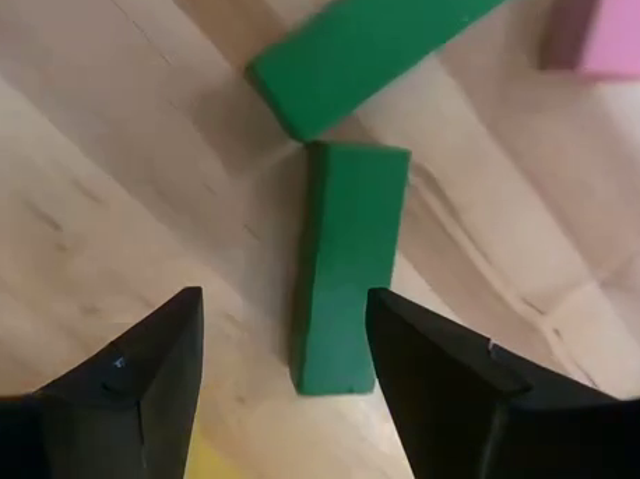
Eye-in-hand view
**Question:** To pick up the green block near 340,261, how wide is it across in mm? Just the number.
**Answer:** 28

**Question:** Report the longest visible dimension of the green block near 340,261. Measure in mm. Just the number.
**Answer:** 80

**Question:** For this image, determine the depth of the green block near 340,261. Measure in mm. Just the number.
**Answer:** 136

**Question:** In this picture, how far from the camera is the pink block near 623,27 in mm? Just the number.
**Answer:** 135

